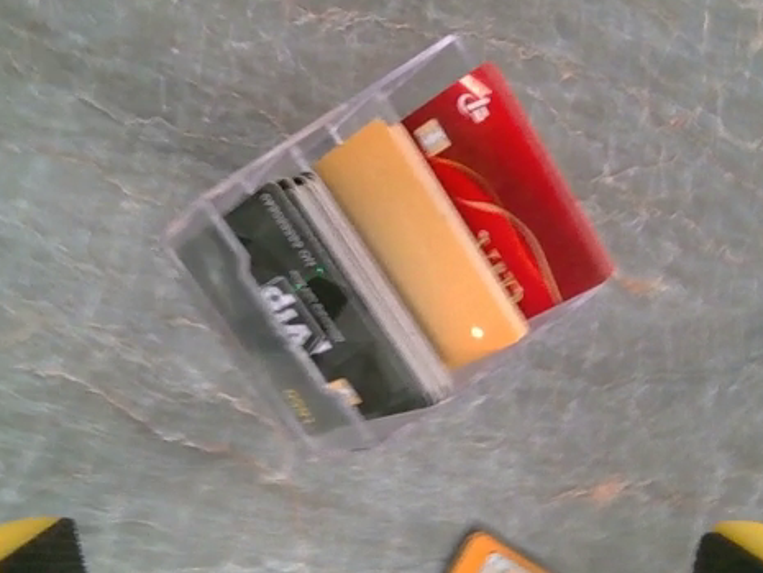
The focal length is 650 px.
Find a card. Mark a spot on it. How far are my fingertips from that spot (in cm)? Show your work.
Where the fingertips would meet: at (387, 550), depth ≈ 9.4 cm
Card: at (483, 150), depth ≈ 22.0 cm
Ahead = object depth - fingertip depth = 22.0 - 9.4 = 12.6 cm
Right of the fingertips ≈ 3.4 cm
Down from the fingertips ≈ -9.0 cm
Straight-line distance = √(ahead² + right² + down²) = √(12.6² + 3.4² + (-9.0)²) = 15.9 cm
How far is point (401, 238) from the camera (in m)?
0.222
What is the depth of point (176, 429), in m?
0.241
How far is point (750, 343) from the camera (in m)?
0.341
